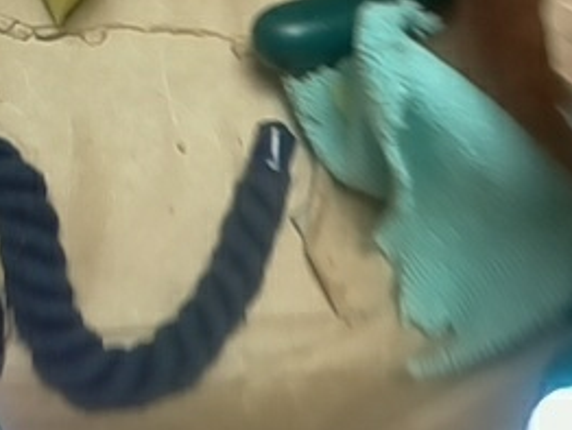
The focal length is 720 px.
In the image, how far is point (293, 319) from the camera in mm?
224

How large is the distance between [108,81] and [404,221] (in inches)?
3.88

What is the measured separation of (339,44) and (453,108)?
46 mm

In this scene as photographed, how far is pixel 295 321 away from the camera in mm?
224

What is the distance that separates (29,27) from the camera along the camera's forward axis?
0.211 m

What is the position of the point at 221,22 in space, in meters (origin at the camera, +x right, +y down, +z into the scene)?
(-0.021, -0.062, 0.228)

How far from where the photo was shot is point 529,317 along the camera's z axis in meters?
0.198

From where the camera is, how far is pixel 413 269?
22.2 cm

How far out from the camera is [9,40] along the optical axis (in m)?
0.209

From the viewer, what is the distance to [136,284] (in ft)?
0.702

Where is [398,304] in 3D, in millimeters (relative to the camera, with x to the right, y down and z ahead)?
(35, 28, 230)

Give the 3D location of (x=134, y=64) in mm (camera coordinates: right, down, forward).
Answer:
(-47, -46, 219)

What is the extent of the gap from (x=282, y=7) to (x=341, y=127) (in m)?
0.040

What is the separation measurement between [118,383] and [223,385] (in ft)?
0.101

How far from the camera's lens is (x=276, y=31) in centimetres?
20.8

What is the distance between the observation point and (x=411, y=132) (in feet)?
0.612

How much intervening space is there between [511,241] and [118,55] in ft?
0.417

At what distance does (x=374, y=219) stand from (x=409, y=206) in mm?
27
